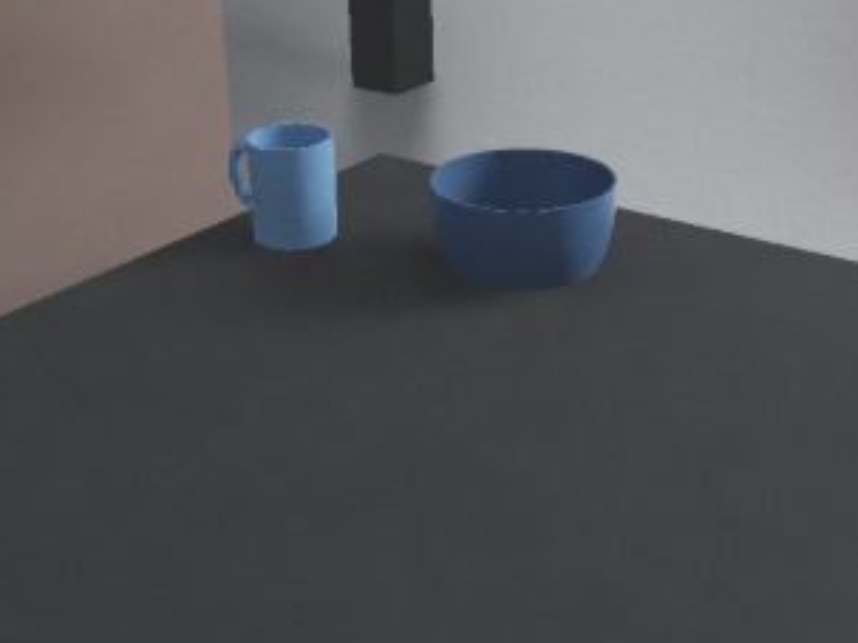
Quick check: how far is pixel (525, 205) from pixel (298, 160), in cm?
20.5 cm

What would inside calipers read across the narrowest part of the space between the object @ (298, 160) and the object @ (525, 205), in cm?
9.5 cm

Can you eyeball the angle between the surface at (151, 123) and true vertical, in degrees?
0°

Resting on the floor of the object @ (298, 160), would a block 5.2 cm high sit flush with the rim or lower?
Yes

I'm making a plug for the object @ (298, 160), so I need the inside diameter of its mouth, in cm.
7.1 cm

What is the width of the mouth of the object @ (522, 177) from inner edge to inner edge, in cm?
14.7 cm

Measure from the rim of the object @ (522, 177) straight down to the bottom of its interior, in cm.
6.9 cm

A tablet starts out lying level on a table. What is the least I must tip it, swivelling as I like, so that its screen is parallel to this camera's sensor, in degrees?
64°

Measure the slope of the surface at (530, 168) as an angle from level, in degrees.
87°

